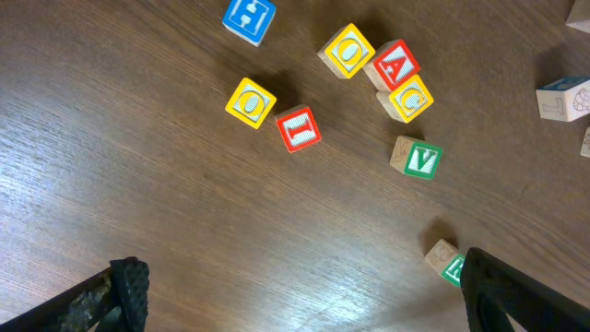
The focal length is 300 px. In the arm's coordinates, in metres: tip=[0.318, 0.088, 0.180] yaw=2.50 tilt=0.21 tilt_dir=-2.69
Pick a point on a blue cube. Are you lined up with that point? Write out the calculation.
Blue cube: pixel (249, 17)
Spot straight below the gripper: (274, 148)
Offset right in the picture ≈ -0.019 m
Offset up in the picture ≈ 0.106 m
Picture right, in the arm's axes = (cos(yaw), sin(yaw)) = (cos(2.50), sin(2.50)) = (-0.801, 0.598)
Picture up, in the arm's axes = (-sin(yaw), cos(yaw)) = (-0.598, -0.801)
Move = offset right · picture right + offset up · picture up = -0.019 · (-0.801, 0.598) + 0.106 · (-0.598, -0.801) = (-0.048, -0.096) m
Goal = tip + move = (0.318, 0.088) + (-0.048, -0.096) = (0.270, -0.008) m
Length of the move = √((-0.048)² + (-0.096)²) = 0.107 m
Lined up (within 0.02 m)? 0.107 ≥ 0.02, so no
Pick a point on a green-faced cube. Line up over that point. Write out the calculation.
Green-faced cube: pixel (417, 156)
Spot straight below the gripper: (274, 148)
Offset right in the picture ≈ 0.125 m
Offset up in the picture ≈ -0.002 m
Picture right, in the arm's axes = (cos(yaw), sin(yaw)) = (cos(2.50), sin(2.50)) = (-0.801, 0.598)
Picture up, in the arm's axes = (-sin(yaw), cos(yaw)) = (-0.598, -0.801)
Move = offset right · picture right + offset up · picture up = 0.125 · (-0.801, 0.598) + (-0.002) · (-0.598, -0.801) = (-0.099, 0.076) m
Goal = tip + move = (0.318, 0.088) + (-0.099, 0.076) = (0.219, 0.164) m
Length of the move = √((-0.099)² + 0.076²) = 0.125 m
Lined up before moving (within 0.02 m)? 0.125 ≥ 0.02, so no
